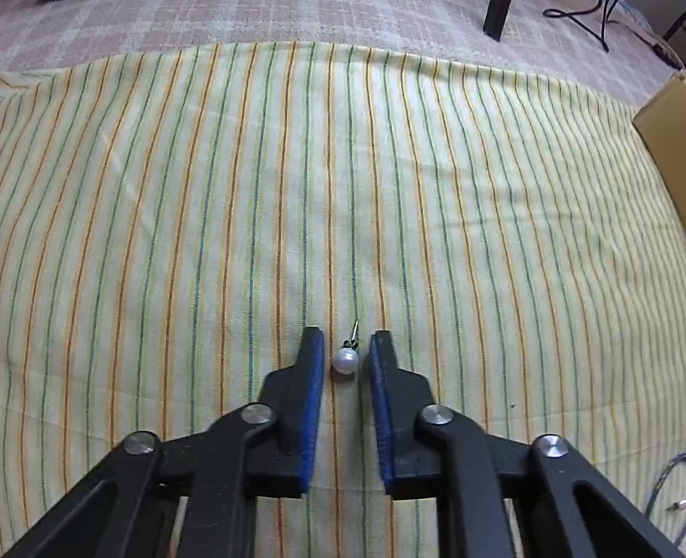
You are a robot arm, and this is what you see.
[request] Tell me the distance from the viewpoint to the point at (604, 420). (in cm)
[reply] About 13.4 cm from the camera.
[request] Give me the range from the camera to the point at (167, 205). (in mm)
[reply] Maybe 127 mm.
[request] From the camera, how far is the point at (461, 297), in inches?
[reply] I'd say 5.5 in.
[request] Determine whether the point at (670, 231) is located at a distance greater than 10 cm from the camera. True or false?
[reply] true
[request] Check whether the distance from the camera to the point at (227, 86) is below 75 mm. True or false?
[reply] false
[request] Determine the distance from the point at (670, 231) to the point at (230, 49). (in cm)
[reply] roughly 29.2 cm
